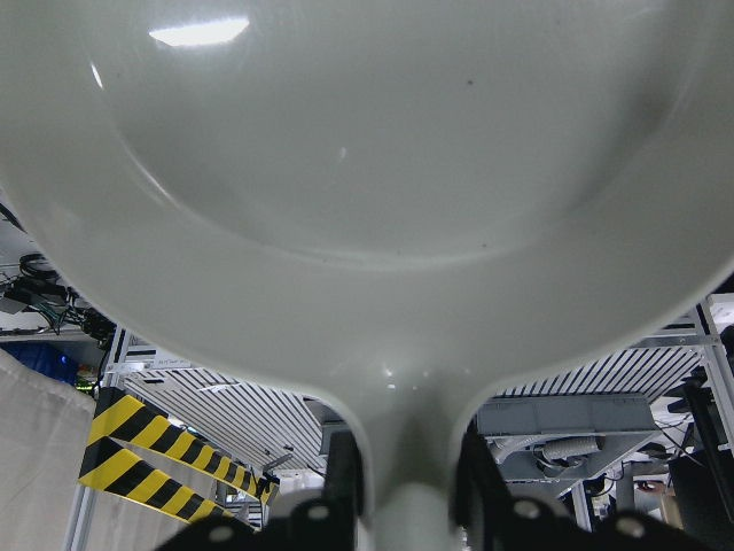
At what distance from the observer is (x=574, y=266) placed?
166 millimetres

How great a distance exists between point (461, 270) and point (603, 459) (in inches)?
58.06

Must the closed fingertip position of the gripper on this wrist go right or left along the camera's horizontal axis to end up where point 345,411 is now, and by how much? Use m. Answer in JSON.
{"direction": "left", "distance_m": 0.018}

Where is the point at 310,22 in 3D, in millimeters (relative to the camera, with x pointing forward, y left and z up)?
(166, 18, 79)

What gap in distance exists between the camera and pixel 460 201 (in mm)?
185

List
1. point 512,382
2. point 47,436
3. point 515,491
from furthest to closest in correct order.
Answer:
1. point 47,436
2. point 512,382
3. point 515,491

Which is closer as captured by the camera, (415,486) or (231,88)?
(415,486)

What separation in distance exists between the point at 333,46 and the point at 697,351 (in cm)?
111.6

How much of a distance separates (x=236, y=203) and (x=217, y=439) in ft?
4.956

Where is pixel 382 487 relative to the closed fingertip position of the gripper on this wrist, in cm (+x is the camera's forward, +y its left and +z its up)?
(-2.7, 0.8, 0.5)

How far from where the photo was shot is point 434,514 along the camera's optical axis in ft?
0.426

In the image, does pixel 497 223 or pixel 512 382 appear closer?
pixel 512 382

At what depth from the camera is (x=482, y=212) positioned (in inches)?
7.29

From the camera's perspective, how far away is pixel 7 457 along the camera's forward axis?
5.190 ft

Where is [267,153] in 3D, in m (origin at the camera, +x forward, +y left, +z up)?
(0.181, 0.034, 0.041)

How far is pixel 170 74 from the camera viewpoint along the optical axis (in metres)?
0.169

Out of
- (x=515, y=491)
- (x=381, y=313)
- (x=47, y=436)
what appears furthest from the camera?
(x=47, y=436)

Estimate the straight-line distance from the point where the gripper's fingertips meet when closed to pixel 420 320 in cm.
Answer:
4.4

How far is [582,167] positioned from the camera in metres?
0.177

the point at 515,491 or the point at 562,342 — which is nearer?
the point at 515,491

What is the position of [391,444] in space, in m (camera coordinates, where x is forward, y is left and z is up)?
(0.140, -0.006, -0.044)

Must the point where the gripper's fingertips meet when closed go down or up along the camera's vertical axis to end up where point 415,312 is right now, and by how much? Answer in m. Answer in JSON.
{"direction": "up", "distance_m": 0.046}

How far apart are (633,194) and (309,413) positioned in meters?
1.239

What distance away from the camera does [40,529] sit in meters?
1.655

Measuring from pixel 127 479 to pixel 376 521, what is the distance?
1132 mm

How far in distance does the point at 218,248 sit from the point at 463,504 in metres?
0.107

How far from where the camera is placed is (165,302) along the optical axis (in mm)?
149
